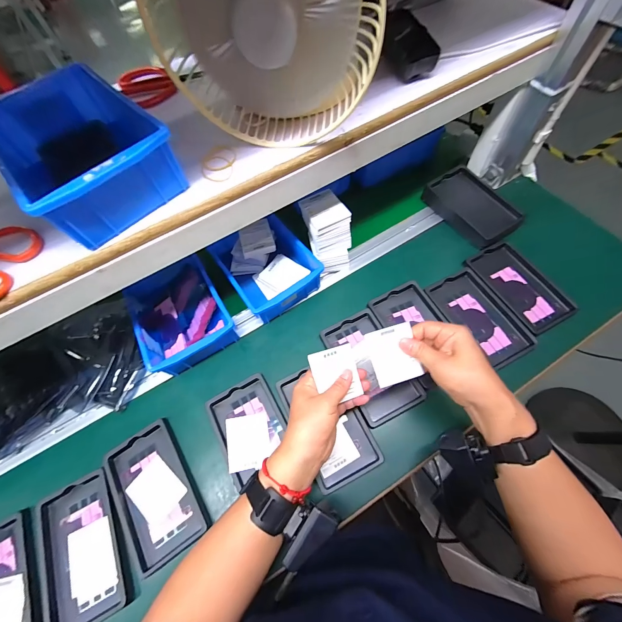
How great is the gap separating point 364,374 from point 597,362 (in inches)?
42.87

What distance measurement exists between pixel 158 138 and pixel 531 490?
0.502 meters

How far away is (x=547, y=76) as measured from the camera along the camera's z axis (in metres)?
0.414

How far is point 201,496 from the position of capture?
1.243ft

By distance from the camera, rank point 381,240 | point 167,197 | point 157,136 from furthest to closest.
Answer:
point 381,240 → point 167,197 → point 157,136

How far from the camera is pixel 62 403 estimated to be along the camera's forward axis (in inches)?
16.99

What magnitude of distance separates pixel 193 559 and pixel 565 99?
792mm

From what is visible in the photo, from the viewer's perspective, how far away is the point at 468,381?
0.306 metres

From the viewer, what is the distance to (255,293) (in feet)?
1.680

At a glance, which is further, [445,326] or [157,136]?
[445,326]

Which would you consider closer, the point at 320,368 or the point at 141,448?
the point at 320,368

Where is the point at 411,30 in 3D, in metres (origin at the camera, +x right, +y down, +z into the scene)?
(0.124, -0.347, 0.355)

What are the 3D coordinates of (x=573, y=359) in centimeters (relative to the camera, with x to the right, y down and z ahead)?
(97.7, 18.1, 106.9)

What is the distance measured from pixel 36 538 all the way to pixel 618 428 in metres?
1.505

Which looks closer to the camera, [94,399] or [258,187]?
[258,187]

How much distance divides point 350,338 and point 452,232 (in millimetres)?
288

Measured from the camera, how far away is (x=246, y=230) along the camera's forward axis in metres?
0.510

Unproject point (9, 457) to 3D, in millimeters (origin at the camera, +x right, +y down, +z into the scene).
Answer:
(-441, 214, 419)

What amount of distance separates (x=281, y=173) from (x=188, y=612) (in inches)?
17.39

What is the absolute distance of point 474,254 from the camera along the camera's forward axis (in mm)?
504

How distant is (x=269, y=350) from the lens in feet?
1.549

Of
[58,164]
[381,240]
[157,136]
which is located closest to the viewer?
[157,136]

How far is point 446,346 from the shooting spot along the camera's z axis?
33.0cm
